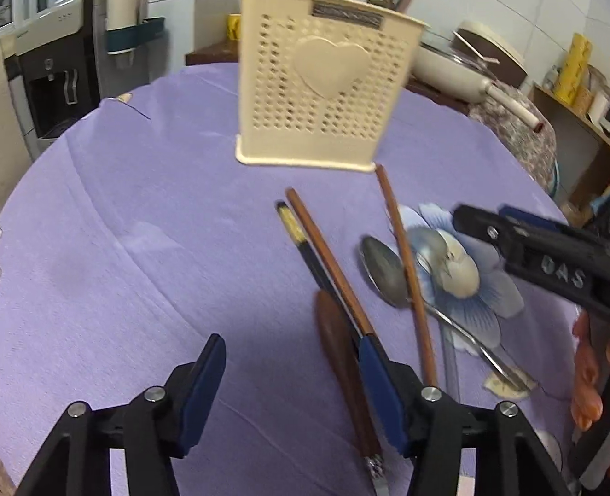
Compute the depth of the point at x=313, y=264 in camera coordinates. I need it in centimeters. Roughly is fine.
18 cm.
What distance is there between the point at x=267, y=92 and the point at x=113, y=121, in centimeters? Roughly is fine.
24 cm.
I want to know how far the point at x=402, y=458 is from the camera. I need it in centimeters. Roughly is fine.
11 cm.
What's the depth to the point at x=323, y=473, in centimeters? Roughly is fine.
10 cm.
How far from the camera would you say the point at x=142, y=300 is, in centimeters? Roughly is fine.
14 cm.
